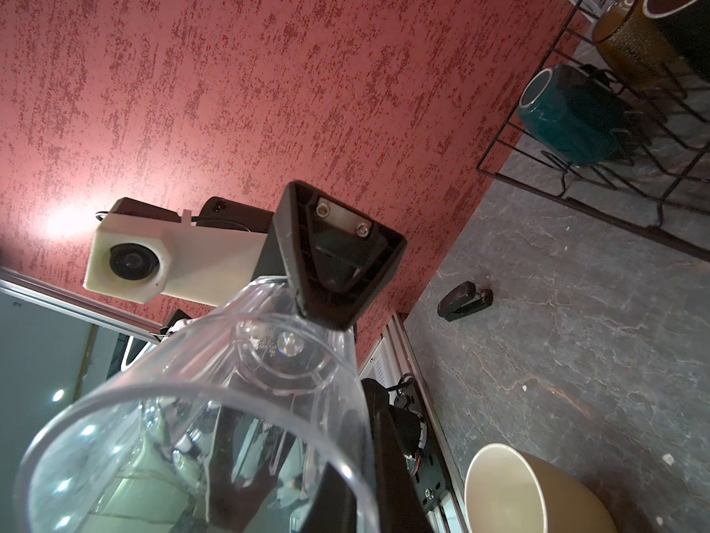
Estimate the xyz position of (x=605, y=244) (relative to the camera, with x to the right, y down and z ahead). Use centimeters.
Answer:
(30.3, -2.4, 35.4)

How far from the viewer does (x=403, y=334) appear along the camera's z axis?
2.356 feet

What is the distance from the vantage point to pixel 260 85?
575 mm

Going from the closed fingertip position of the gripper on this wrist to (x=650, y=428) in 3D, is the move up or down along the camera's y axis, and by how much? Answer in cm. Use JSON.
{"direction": "down", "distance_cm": 8.4}

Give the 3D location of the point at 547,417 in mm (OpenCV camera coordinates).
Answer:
(222, 162, 342)

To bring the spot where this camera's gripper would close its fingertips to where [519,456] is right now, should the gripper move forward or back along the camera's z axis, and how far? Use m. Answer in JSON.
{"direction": "forward", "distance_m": 0.155}

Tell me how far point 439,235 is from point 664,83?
1.421 ft

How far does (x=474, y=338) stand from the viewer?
49.7 centimetres

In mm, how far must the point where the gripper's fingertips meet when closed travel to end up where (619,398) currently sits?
326

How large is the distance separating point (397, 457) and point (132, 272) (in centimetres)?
15.4

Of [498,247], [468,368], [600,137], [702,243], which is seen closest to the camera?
[702,243]

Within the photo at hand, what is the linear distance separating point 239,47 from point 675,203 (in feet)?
2.223

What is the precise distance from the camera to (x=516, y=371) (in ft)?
1.319

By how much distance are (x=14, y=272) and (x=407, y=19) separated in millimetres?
972

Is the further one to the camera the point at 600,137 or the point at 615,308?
the point at 600,137

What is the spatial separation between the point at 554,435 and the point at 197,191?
715 millimetres

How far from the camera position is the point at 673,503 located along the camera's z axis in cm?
23.2

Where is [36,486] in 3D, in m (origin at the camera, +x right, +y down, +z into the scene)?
(-0.068, 0.044, 0.066)

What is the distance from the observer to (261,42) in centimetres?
55.0

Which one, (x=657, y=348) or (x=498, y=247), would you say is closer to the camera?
(x=657, y=348)

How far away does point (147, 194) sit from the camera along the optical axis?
2.090 ft

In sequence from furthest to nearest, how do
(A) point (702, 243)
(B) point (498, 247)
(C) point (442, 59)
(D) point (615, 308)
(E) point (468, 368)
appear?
(C) point (442, 59) > (B) point (498, 247) > (E) point (468, 368) > (D) point (615, 308) > (A) point (702, 243)

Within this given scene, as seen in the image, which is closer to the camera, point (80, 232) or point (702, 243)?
point (702, 243)

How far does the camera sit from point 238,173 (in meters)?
0.633

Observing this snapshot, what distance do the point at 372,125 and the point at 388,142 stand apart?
4.7cm

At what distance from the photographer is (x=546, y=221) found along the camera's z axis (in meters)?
0.449

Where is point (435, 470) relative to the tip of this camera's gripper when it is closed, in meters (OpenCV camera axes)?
(0.118, 0.237, 0.356)
